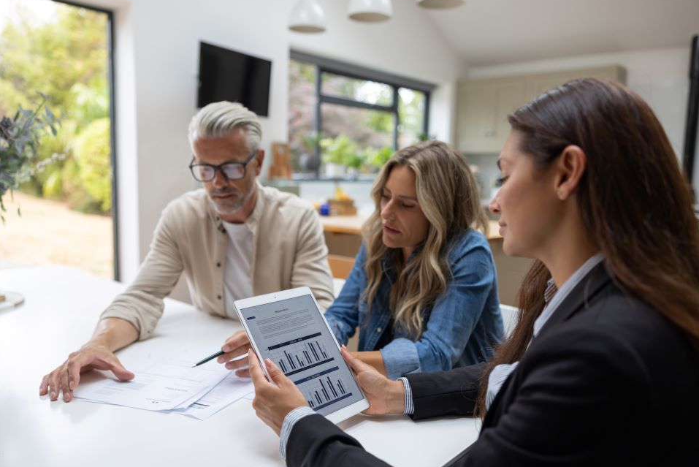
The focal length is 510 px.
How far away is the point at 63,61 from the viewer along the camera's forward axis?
345 centimetres

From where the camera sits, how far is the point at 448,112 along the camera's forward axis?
645 cm

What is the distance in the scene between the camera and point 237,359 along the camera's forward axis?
48.7 inches

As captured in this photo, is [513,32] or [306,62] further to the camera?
[513,32]

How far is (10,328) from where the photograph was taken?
1.57m

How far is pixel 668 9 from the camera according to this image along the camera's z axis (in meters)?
4.95

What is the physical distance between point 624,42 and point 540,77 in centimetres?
89

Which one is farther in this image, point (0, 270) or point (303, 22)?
point (303, 22)

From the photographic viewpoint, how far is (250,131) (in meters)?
1.75

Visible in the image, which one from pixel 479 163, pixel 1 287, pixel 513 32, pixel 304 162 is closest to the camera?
pixel 1 287

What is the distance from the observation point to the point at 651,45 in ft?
17.9

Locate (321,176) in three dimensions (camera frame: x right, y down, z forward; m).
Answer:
(-0.28, -0.56, 5.08)

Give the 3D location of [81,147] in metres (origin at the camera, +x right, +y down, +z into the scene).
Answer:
(-1.88, -0.60, 3.61)

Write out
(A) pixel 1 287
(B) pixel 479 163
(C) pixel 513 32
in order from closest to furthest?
1. (A) pixel 1 287
2. (C) pixel 513 32
3. (B) pixel 479 163

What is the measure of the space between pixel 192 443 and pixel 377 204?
0.92m

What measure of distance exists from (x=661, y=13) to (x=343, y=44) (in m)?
3.13

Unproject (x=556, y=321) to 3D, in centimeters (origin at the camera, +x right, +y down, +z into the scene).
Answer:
(29, 12, 72)

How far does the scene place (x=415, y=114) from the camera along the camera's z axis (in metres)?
6.43

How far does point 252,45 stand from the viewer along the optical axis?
4.01m

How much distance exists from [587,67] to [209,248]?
540 centimetres

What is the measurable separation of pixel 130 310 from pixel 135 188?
6.88ft

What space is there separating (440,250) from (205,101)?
8.77 ft

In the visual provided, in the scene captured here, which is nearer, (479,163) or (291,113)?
(291,113)
